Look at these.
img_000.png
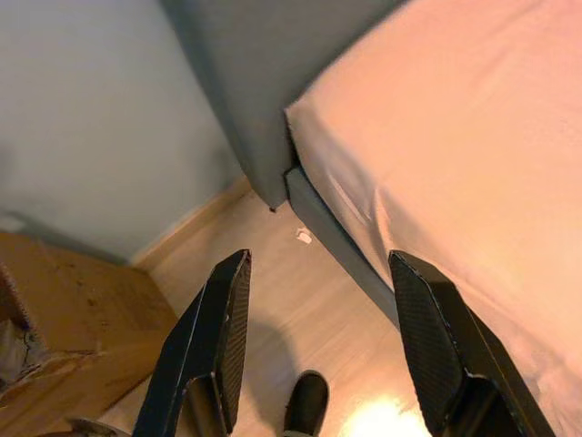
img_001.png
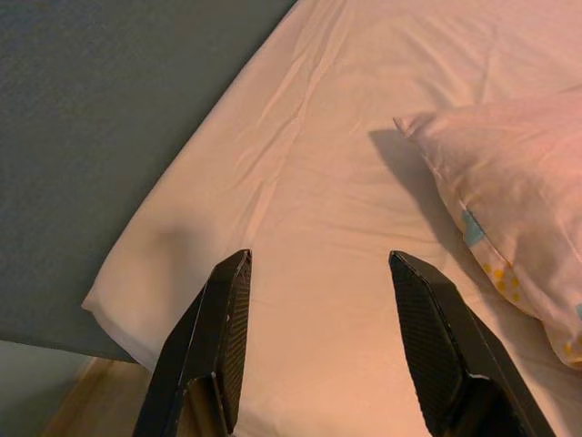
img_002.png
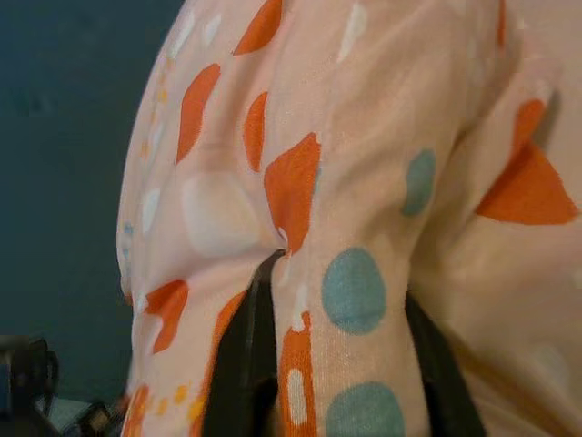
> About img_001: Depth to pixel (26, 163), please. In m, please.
0.332 meters
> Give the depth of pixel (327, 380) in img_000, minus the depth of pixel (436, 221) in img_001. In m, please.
0.262 meters
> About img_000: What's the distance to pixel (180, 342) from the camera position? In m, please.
0.075 meters
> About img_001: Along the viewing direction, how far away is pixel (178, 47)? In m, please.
0.448 meters
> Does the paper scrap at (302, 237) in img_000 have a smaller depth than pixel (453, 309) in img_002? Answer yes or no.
no
